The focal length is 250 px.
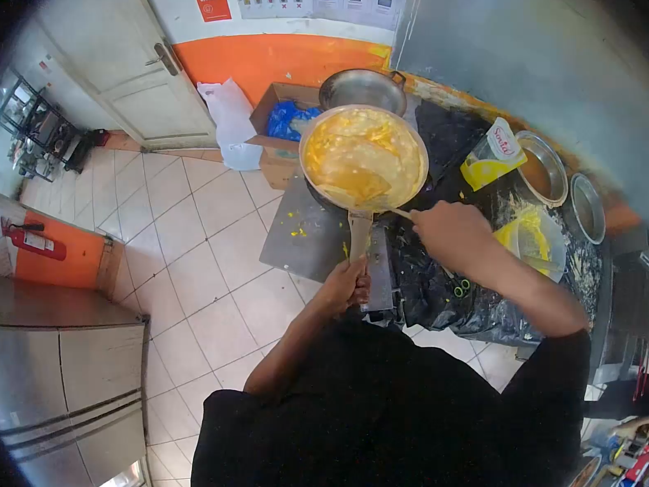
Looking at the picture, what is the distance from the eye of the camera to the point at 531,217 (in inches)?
19.45

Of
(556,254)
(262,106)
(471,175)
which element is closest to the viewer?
(556,254)

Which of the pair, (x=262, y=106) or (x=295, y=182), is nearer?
(x=295, y=182)

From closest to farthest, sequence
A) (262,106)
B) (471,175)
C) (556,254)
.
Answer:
(556,254)
(471,175)
(262,106)

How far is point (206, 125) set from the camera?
1265 millimetres

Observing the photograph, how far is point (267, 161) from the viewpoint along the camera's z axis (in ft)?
4.324

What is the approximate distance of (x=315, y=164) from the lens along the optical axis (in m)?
0.573

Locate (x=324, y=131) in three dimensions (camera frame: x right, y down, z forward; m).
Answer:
(-0.002, -0.279, 0.585)

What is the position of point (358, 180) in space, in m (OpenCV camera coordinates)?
(0.076, -0.143, 0.562)

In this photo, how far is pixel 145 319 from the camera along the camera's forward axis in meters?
1.327

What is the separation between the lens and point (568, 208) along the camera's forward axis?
0.708m

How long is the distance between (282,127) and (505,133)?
3.226 feet

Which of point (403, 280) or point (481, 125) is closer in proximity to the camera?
point (403, 280)

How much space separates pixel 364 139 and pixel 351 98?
0.974 feet

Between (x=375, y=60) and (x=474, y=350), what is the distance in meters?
1.642

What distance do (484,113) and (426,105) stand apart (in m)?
0.258

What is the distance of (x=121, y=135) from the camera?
1.509m

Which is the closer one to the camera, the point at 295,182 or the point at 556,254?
the point at 556,254

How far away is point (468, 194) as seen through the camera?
2.457 feet

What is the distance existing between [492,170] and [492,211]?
0.165 meters

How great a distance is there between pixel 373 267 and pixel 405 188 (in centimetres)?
21.9

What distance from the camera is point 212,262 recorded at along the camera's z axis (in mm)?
1557

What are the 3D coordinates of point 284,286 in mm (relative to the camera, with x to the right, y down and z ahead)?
(-248, 263, 1533)
